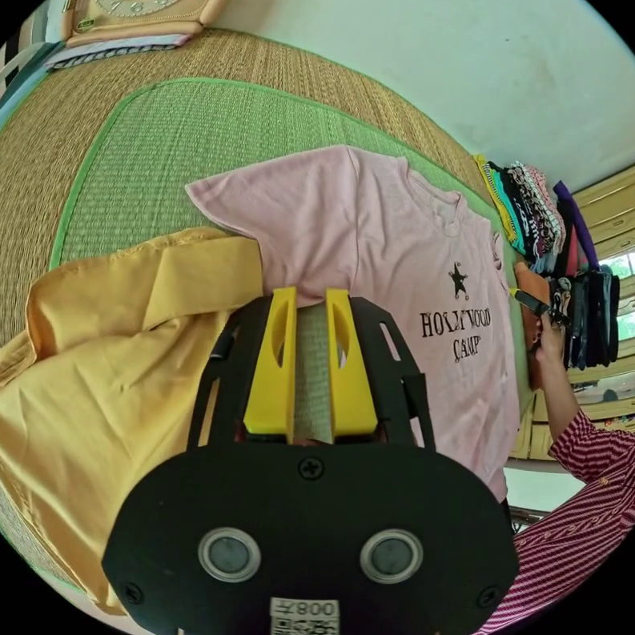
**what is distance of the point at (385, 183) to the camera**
0.274 metres

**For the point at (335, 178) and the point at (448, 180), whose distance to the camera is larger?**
the point at (448, 180)

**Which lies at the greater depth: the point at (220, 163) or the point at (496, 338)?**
the point at (496, 338)

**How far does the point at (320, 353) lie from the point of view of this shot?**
0.198 metres

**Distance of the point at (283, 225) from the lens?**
0.195 metres

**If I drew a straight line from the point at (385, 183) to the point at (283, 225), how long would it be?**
0.183 metres

